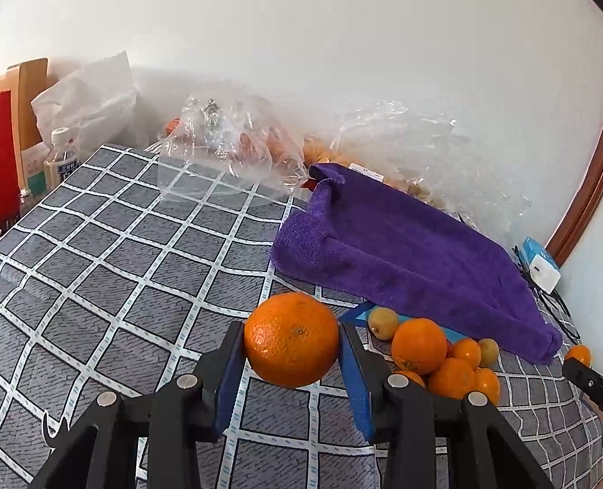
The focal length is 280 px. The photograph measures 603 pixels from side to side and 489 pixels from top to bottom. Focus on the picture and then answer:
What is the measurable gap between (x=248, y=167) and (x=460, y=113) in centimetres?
42.7

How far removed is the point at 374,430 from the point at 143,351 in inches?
5.14

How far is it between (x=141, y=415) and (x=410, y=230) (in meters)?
0.371

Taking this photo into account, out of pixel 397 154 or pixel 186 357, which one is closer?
pixel 186 357

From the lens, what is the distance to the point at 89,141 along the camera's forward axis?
332 mm

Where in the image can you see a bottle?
(60, 159)

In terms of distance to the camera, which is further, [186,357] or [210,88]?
[210,88]

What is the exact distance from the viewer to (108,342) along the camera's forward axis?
4.81 inches

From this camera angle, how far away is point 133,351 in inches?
4.97

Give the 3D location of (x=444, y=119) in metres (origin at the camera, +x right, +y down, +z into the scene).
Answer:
(0.222, -0.197, 0.355)

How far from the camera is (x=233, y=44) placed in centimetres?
39.6

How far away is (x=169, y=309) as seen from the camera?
0.157 meters

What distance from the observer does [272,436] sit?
116 millimetres

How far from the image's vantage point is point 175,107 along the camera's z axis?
0.464 metres

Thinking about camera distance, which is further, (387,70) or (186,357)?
(387,70)

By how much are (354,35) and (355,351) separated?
1.654ft

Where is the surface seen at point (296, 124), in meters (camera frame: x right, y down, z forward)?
(-0.008, -0.221, 0.476)

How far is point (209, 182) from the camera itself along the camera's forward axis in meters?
0.282
